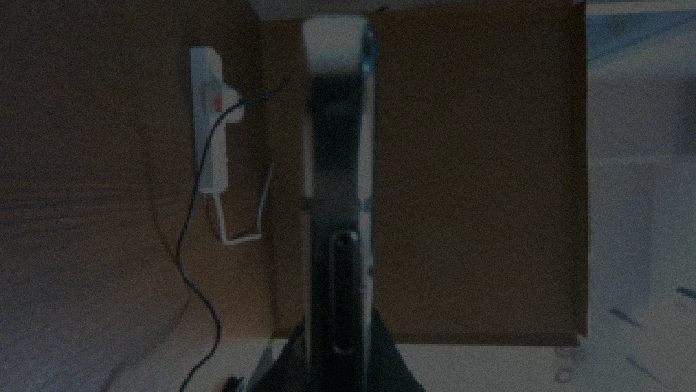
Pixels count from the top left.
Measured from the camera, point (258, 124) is 0.826 m away.
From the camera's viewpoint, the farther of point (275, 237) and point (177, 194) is point (275, 237).
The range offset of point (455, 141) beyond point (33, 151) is 0.613 m.
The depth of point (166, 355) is 0.406 m.
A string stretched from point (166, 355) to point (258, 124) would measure 0.548 m.
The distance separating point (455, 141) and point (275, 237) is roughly 0.516 m.
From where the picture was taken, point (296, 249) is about 0.926 m away.
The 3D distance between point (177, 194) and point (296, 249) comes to 0.508 m.
